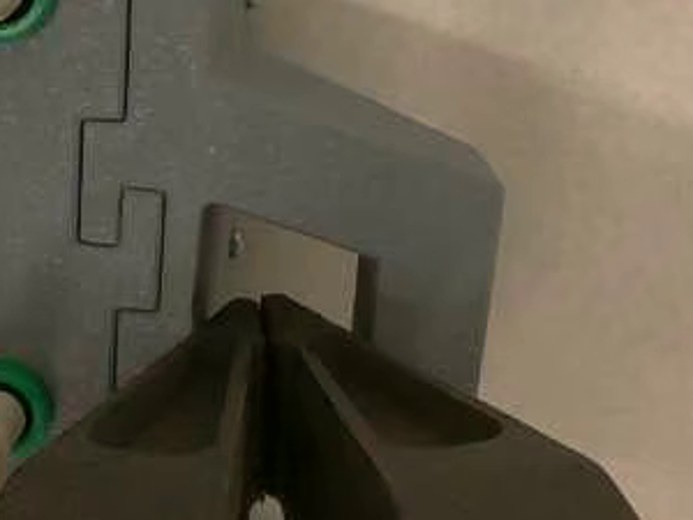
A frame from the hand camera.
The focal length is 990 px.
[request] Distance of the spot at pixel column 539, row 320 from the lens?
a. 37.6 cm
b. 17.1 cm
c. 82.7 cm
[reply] b
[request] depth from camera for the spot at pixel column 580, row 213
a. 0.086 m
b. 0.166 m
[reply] b
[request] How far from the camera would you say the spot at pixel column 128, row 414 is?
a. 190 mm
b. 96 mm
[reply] b
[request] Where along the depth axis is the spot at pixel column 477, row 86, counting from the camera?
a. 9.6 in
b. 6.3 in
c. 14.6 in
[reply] b
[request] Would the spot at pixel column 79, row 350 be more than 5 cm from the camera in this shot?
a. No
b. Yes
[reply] b
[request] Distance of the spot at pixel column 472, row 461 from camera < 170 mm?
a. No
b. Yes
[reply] b
